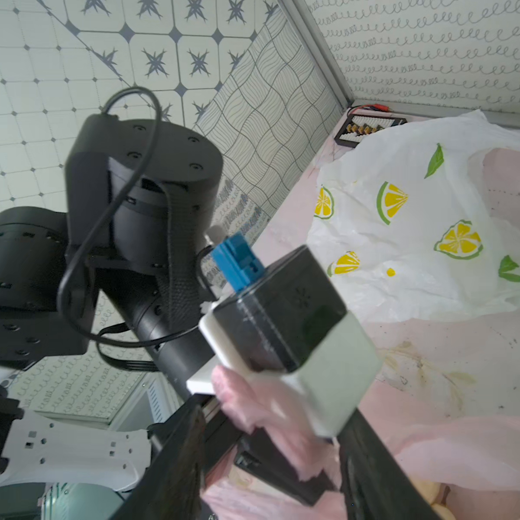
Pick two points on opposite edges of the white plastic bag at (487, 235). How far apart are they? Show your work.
True span ≈ 27.1 cm
Edges: (471, 112), (497, 312)
Span in the image = √((497 - 471)² + (312 - 112)²) = 202 px
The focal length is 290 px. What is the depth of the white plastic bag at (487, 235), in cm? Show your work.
Distance from the camera = focal length · true span / span in the image = 290 · 27.1 / 202 = 38.9 cm
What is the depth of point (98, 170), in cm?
13.0
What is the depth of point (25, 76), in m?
0.439
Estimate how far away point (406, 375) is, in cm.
39.9
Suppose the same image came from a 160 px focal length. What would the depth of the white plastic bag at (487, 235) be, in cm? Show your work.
Distance from the camera = focal length · true span / span in the image = 160 · 27.1 / 202 = 21.5 cm
